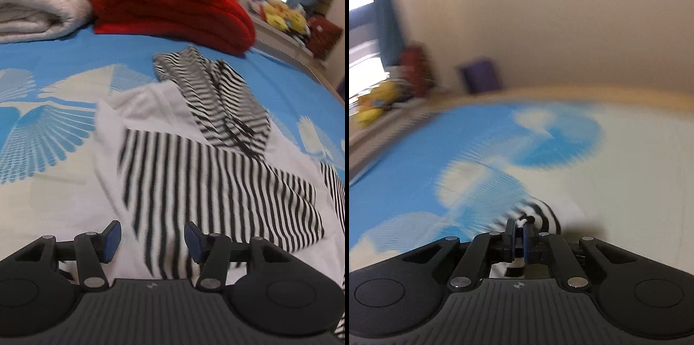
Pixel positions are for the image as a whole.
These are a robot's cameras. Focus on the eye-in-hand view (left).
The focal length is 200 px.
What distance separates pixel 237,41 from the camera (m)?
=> Depth: 0.562 m.
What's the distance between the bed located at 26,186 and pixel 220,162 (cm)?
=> It's about 27.5 cm.
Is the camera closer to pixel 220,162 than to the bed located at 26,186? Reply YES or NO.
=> NO
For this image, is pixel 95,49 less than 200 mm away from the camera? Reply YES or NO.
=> NO
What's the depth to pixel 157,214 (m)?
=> Somewhere near 0.225 m.
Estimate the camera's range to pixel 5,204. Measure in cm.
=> Around 17.8 cm.
